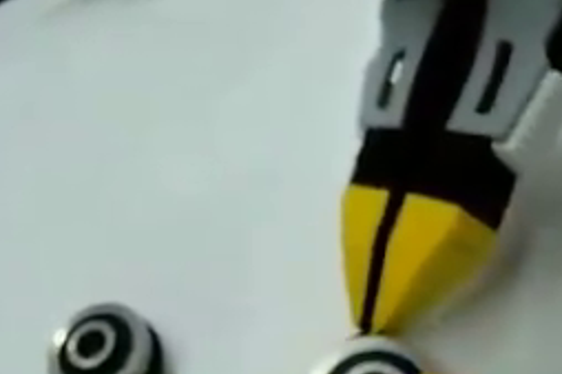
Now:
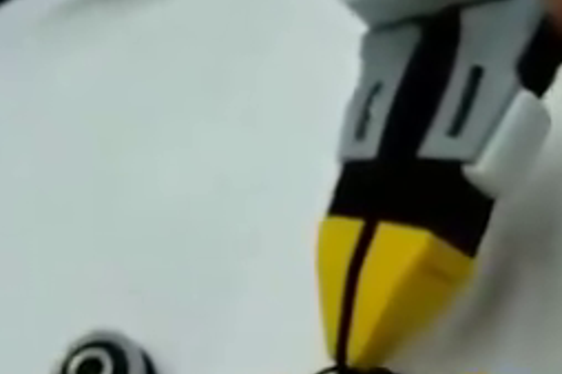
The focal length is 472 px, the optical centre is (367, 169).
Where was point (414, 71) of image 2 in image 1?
[439, 40]
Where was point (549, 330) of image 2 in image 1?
out of view
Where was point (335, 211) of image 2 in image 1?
[358, 180]
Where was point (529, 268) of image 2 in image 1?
[553, 245]
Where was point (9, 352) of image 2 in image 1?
[11, 331]
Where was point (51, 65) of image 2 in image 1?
[62, 52]
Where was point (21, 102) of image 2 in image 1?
[31, 88]
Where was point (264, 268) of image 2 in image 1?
[278, 244]
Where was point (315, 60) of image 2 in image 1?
[329, 43]
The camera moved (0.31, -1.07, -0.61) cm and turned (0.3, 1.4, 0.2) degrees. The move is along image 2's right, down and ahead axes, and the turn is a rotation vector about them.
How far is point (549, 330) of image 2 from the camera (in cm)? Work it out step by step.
Match in image 1: out of view, so can't triangulate
Depth ~ 16.8 cm
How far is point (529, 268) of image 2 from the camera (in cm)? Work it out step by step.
Match in image 1: (553, 245)
Lens distortion: too large to triangulate
Depth ~ 19.4 cm
